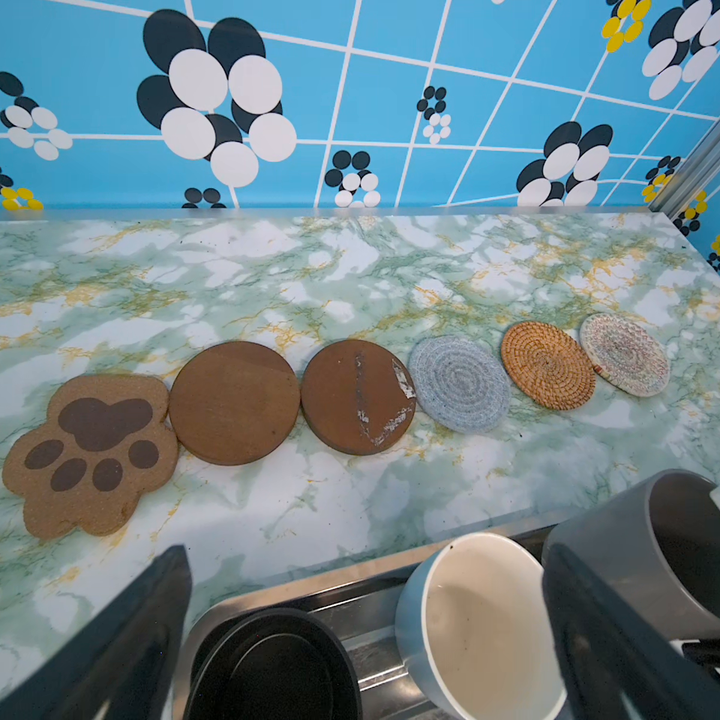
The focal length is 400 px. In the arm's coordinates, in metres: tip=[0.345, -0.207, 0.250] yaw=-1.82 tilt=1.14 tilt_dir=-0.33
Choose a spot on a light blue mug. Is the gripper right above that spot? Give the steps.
Light blue mug: pixel (473, 623)
Where the gripper would land: (308, 625)
Gap right in the image ≈ 0.122 m
Gap up in the image ≈ 0.007 m
Image right, in the arm's axes = (cos(yaw), sin(yaw)) = (cos(-1.82), sin(-1.82)) = (-0.247, -0.969)
Image up, in the arm's axes = (-sin(yaw), cos(yaw)) = (0.969, -0.247)
Move = gap right · image right + gap up · image up = 0.122 · (-0.247, -0.969) + 0.007 · (0.969, -0.247) = (-0.023, -0.120) m
Goal = tip + move = (0.345, -0.207) + (-0.023, -0.120) = (0.322, -0.327) m
Distance to move = √((-0.023)² + (-0.120)²) = 0.122 m
Lined up (within 0.02 m)? 0.122 ≥ 0.02, so no
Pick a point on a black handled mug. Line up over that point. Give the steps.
Black handled mug: pixel (271, 666)
Where the gripper would land: (308, 625)
Gap right in the image ≈ -0.016 m
Gap up in the image ≈ -0.015 m
Image right, in the arm's axes = (cos(yaw), sin(yaw)) = (cos(-1.82), sin(-1.82)) = (-0.247, -0.969)
Image up, in the arm's axes = (-sin(yaw), cos(yaw)) = (0.969, -0.247)
Move = gap right · image right + gap up · image up = -0.016 · (-0.247, -0.969) + (-0.015) · (0.969, -0.247) = (-0.011, 0.019) m
Goal = tip + move = (0.345, -0.207) + (-0.011, 0.019) = (0.334, -0.188) m
Distance to move = √((-0.011)² + 0.019²) = 0.022 m
Lined up before the move (within 0.02 m)? 0.022 ≥ 0.02, so no
